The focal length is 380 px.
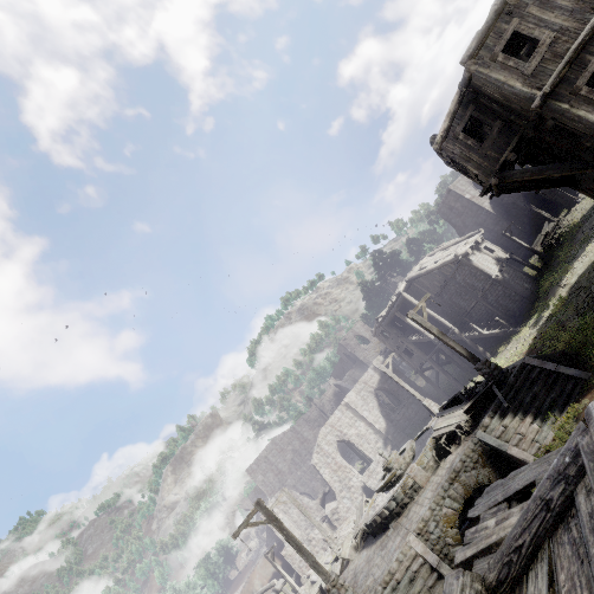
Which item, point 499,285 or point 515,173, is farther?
point 499,285

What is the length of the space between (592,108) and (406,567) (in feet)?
50.5

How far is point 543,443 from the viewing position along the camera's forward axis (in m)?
12.7

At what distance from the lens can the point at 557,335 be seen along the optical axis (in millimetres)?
19687

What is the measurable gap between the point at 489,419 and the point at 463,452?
1.62 metres

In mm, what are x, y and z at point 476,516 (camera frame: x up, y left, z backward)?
(-3492, -2889, -6160)

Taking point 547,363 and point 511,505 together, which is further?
point 547,363

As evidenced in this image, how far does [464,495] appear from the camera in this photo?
13.4 m

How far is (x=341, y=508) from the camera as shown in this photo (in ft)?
120

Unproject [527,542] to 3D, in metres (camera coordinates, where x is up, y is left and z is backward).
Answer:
(-2.10, -1.99, -3.31)

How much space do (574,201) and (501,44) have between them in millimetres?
30632

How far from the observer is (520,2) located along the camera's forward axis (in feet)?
37.6

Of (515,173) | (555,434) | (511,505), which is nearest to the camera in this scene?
(511,505)

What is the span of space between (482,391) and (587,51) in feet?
39.6

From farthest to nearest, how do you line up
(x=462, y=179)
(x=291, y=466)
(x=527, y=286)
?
(x=291, y=466) → (x=462, y=179) → (x=527, y=286)

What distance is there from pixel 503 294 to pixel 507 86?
852 inches

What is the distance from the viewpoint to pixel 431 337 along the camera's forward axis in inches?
1344

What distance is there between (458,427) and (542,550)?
44.3ft

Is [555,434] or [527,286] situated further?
[527,286]

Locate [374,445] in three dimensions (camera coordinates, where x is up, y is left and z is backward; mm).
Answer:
(-14840, -7942, -38687)

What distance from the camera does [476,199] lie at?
4138 centimetres

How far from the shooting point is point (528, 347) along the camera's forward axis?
23135mm

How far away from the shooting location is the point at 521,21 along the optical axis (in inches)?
453
